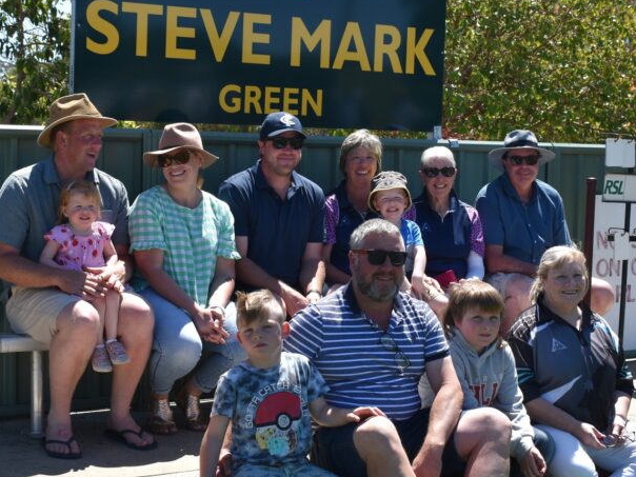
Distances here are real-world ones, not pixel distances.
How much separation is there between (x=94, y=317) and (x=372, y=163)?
1887 mm

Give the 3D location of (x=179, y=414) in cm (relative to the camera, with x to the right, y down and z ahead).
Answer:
(-78, 99, 676)

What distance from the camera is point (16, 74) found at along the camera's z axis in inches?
679

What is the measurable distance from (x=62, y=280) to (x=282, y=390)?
71.6 inches

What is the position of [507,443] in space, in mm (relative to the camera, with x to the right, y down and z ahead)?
(721, 783, 4587)

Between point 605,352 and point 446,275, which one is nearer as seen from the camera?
point 605,352

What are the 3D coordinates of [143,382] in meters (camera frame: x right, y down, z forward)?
(-1.00, 0.83, 6.96)

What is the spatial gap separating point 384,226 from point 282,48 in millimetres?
3079

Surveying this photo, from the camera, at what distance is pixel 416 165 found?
801 cm

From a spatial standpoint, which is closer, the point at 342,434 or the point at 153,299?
the point at 342,434

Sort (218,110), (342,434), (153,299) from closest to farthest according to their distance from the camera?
1. (342,434)
2. (153,299)
3. (218,110)

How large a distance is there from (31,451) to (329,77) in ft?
10.2

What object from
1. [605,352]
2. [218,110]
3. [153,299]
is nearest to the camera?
[605,352]

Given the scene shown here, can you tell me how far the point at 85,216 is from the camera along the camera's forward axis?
19.1 feet

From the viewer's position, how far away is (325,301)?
473 centimetres

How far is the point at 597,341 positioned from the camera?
17.1ft

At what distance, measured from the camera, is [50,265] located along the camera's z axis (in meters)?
5.79

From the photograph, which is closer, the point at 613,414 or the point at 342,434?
the point at 342,434

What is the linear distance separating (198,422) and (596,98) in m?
14.0

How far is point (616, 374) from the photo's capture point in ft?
17.3

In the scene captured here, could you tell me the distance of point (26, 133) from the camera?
6.54 m

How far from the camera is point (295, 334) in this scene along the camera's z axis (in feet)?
15.1

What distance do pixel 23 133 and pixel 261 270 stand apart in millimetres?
1487
